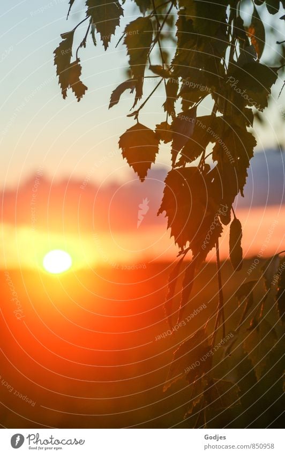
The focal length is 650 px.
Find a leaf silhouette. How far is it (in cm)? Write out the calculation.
Location: (190, 210)
Opposite edges: (180, 168), (202, 259)
Span in pixels = √((202 - 180)² + (259 - 168)²) = 94 px
True span ≈ 5.1 cm
Depth = focal length × true span / span in pixels = 650 × 5.1 / 94 = 35.3 cm
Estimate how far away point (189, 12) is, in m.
0.37
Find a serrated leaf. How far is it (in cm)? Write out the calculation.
Location: (139, 49)
Opposite edges: (134, 104), (140, 17)
Span in pixels = √((140 - 134)² + (104 - 17)²) = 87 px
True span ≈ 5.0 cm
Depth = focal length × true span / span in pixels = 650 × 5.0 / 87 = 37.4 cm
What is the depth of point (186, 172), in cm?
35.8
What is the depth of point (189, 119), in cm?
35.3
